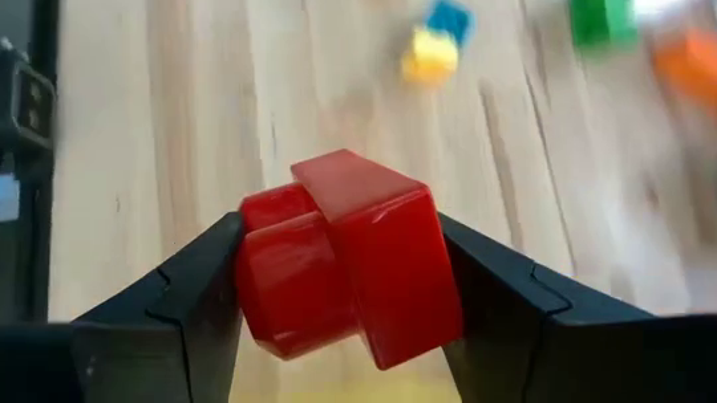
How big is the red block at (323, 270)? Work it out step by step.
True span ≈ 3.9 cm
Edges: (239, 293), (442, 238)
Span in pixels = sqrt((442 - 239)^2 + (293 - 238)^2) = 210 px
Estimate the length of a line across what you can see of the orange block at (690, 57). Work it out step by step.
True span ≈ 5.3 cm
Edges: (690, 31), (690, 94)
Span in pixels = 94 - 31 = 63 px
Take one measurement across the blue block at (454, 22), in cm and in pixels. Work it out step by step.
True span ≈ 3.3 cm
Edges: (432, 11), (469, 31)
Span in pixels = sqrt((469 - 432)^2 + (31 - 11)^2) = 42 px
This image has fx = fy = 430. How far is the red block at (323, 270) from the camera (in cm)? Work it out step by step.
Depth = focal length * true span / span in pixels = 430 * 3.9 / 210 = 8.0 cm
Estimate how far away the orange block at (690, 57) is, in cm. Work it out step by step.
Depth = focal length * true span / span in pixels = 430 * 5.3 / 63 = 36.2 cm
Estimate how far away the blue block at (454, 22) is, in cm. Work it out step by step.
Depth = focal length * true span / span in pixels = 430 * 3.3 / 42 = 33.8 cm
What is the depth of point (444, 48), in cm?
31.4
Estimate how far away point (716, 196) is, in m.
0.34
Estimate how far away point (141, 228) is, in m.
0.29
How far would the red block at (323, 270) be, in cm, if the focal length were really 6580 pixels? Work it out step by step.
Depth = focal length * true span / span in pixels = 6580 * 3.9 / 210 = 122.2 cm
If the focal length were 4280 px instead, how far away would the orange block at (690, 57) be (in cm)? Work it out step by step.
Depth = focal length * true span / span in pixels = 4280 * 5.3 / 63 = 360.1 cm
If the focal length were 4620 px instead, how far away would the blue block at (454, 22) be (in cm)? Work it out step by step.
Depth = focal length * true span / span in pixels = 4620 * 3.3 / 42 = 363.0 cm
